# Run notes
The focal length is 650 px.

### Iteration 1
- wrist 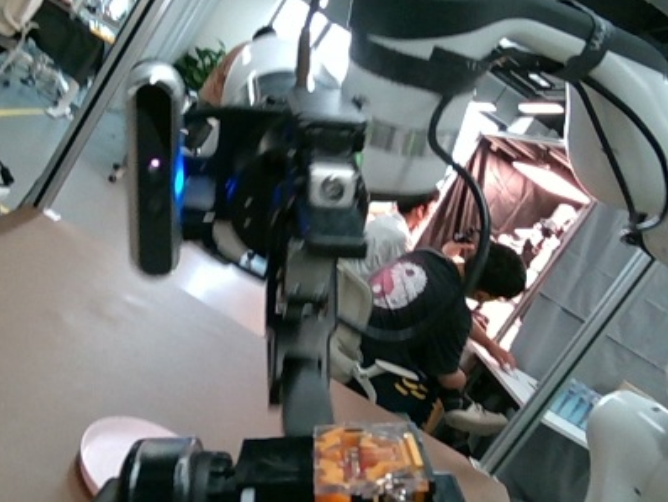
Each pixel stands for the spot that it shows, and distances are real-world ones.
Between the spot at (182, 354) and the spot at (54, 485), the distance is 48.1 centimetres.
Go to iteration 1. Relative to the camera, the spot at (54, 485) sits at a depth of 67.5 centimetres.
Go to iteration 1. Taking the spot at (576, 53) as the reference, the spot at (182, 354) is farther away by 67.9 centimetres.

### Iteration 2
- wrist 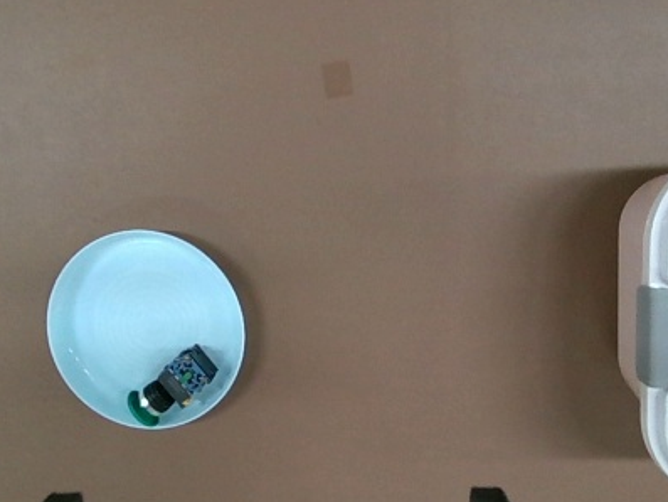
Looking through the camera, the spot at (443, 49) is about 54.1 centimetres away.
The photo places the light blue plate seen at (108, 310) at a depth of 59.8 centimetres.
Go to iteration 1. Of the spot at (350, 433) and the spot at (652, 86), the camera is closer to the spot at (350, 433).
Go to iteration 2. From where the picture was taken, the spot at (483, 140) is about 54.8 centimetres away.
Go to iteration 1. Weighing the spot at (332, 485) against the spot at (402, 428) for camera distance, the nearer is the spot at (332, 485).
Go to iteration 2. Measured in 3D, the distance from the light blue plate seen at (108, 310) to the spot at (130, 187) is 11.6 centimetres.
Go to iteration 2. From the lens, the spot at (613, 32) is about 52.7 centimetres away.
